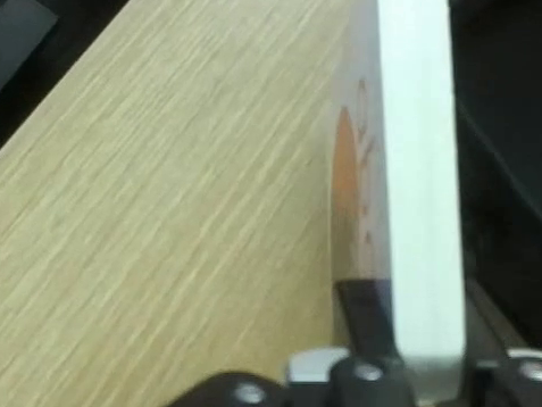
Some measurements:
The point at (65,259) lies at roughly 29.9 centimetres from the camera.
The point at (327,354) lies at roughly 14.7 centimetres from the camera.
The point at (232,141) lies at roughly 32.2 centimetres from the camera.
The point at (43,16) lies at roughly 109.8 centimetres from the camera.
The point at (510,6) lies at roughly 35.4 centimetres from the camera.
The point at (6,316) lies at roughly 29.0 centimetres from the camera.
